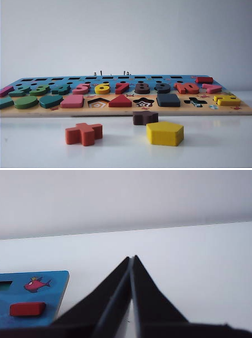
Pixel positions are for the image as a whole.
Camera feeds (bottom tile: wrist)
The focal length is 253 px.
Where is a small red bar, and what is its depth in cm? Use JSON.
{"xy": [28, 308], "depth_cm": 26.4}
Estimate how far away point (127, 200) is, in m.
0.594
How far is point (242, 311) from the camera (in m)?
0.335
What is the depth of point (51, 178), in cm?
58.3
